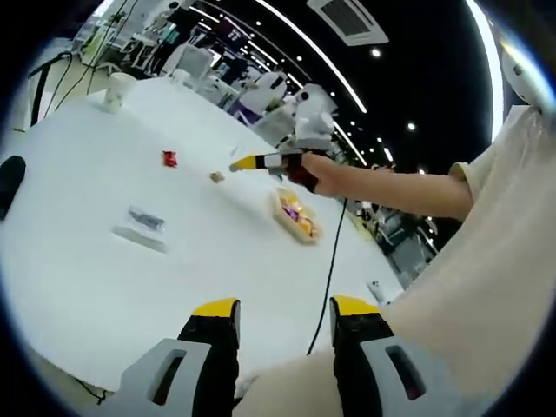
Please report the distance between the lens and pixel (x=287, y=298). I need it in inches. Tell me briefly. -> 12.1 in.
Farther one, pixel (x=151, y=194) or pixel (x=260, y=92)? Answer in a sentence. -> Pixel (x=260, y=92), it's more distant.
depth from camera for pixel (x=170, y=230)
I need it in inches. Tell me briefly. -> 8.9 in from the camera.
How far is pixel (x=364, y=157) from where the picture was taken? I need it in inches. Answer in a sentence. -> That's 195.7 in.
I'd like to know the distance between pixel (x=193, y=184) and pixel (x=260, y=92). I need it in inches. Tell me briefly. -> About 89.2 in apart.
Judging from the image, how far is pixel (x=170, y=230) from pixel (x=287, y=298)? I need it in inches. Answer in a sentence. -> I get 8.9 in.
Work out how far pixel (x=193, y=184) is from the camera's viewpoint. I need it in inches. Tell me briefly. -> About 13.0 in.
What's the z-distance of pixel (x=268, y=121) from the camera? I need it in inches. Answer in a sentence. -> That's 66.9 in.
